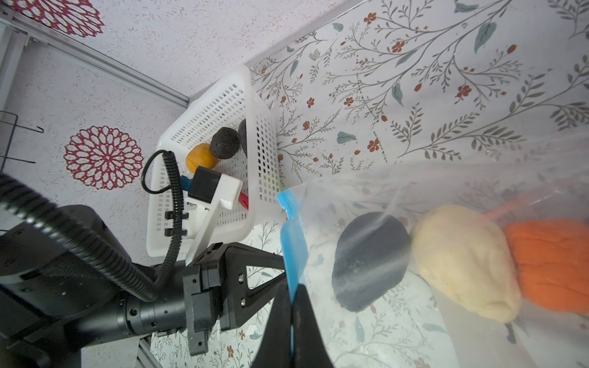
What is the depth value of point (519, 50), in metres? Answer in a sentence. It's 0.208 meters away.
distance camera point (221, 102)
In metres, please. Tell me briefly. About 0.394 meters from the camera.
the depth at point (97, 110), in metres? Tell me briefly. Maybe 0.574 meters.
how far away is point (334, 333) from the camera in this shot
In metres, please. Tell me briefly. About 0.264 meters.
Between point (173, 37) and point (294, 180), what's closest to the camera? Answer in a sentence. Point (294, 180) is in front.
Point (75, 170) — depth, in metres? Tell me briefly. Somewhere near 0.533 meters.
